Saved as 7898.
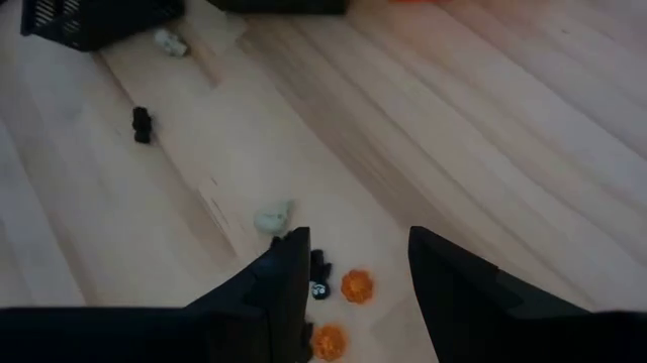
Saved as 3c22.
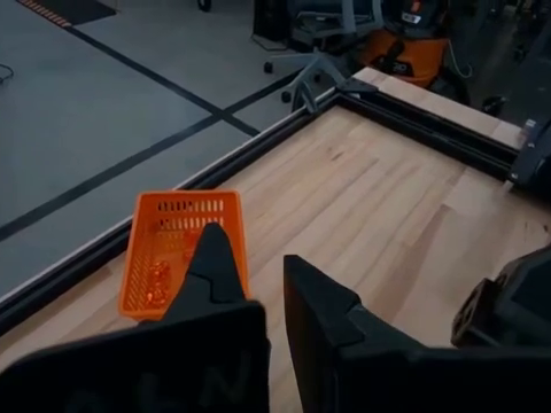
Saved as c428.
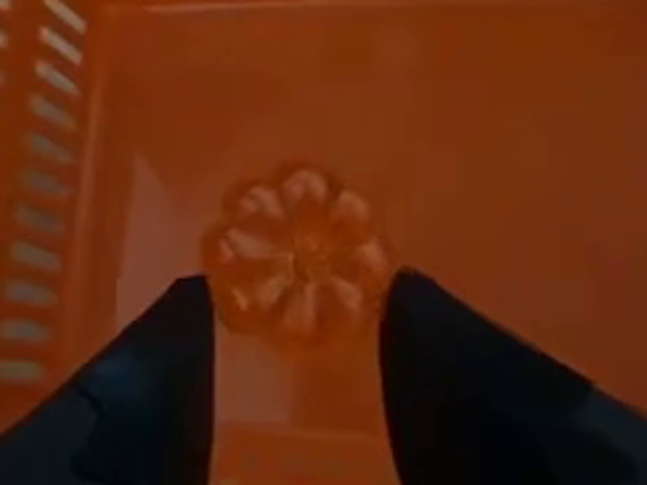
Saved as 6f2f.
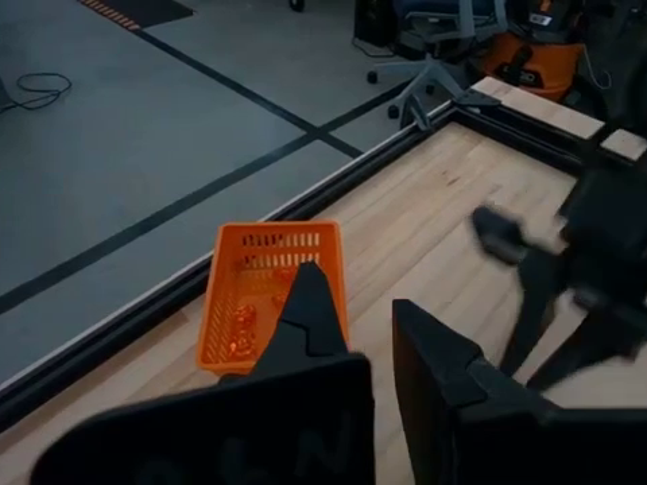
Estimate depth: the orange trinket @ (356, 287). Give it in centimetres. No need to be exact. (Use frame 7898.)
23 centimeters
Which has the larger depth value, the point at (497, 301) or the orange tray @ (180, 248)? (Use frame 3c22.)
the orange tray @ (180, 248)
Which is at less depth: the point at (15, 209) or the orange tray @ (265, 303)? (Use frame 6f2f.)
the orange tray @ (265, 303)
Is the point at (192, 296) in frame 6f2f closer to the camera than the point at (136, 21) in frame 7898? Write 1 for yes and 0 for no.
0
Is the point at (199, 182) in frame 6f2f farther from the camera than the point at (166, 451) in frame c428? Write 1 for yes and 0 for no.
1
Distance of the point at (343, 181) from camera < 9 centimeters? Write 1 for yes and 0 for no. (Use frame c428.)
0
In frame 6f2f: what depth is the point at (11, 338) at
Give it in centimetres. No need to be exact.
141 centimeters
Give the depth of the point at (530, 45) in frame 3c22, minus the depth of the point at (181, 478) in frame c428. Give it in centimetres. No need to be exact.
288 centimeters
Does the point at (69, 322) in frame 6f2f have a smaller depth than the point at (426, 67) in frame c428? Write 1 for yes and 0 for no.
0
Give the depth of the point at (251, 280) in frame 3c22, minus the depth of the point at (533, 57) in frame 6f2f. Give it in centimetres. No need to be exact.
-181 centimeters
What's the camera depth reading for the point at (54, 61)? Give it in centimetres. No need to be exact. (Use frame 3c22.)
250 centimeters
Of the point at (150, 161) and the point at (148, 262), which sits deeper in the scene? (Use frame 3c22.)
the point at (150, 161)
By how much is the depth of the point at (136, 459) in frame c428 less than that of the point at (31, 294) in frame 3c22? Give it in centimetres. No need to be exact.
30 centimeters
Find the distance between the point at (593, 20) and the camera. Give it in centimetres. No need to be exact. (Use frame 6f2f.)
259 centimeters
